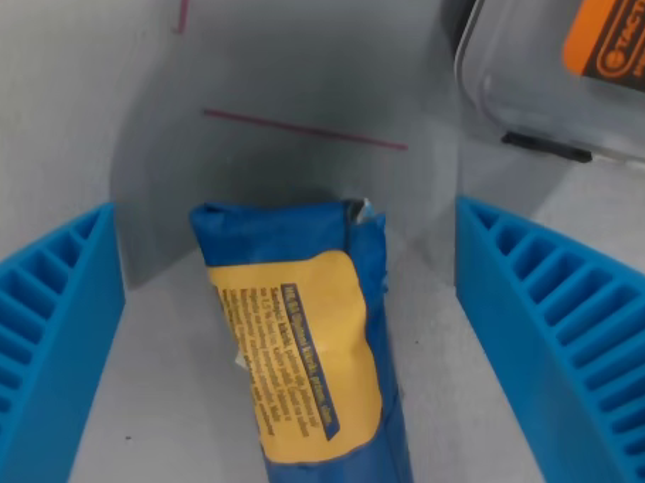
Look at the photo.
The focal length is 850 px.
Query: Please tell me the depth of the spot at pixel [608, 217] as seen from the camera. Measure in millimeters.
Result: That's 200 millimeters.
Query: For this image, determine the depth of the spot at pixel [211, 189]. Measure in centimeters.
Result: It's 19 centimeters away.
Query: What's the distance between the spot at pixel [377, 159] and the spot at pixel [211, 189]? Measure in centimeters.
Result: 4 centimeters or so.
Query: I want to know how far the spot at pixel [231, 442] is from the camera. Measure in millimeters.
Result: 230 millimeters from the camera.
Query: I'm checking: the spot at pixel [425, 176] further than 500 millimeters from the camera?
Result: no
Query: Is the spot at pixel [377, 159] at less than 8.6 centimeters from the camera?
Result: no
